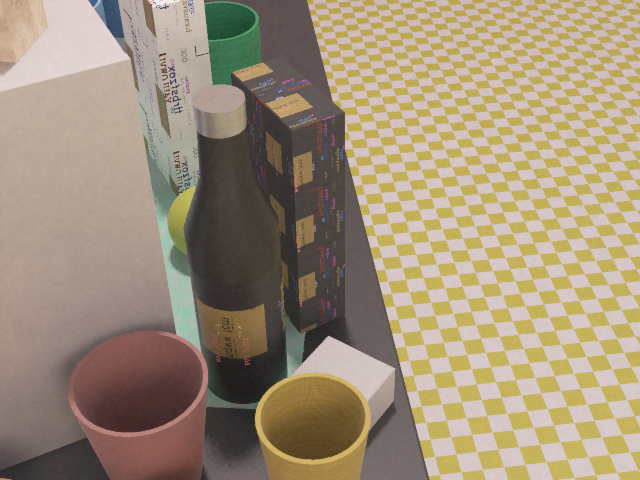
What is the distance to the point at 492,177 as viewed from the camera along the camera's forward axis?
6.693 ft

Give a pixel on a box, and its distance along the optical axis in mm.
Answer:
(300, 184), 622 mm

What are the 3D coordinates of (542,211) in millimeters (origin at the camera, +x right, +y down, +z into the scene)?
(458, -59, 1949)

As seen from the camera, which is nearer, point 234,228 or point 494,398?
point 234,228

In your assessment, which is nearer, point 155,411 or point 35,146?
point 35,146

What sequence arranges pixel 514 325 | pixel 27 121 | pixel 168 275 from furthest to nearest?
1. pixel 514 325
2. pixel 168 275
3. pixel 27 121

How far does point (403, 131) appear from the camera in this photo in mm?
2179

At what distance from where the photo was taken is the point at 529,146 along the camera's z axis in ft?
6.972

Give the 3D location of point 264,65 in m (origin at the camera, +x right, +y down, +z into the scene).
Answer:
(-0.038, -0.120, 0.652)

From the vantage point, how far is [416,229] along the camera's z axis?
6.274 ft

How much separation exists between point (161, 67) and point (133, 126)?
0.247 meters

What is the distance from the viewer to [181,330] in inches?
28.25

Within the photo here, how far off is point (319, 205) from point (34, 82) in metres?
0.228

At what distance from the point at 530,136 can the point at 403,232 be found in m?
0.455

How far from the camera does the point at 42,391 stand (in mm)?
599

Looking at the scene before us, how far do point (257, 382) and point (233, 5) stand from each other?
1.499 ft

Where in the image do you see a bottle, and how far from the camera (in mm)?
[234, 256], 573 mm

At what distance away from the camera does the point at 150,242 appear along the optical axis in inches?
22.37

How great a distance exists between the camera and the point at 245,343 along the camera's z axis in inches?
24.52
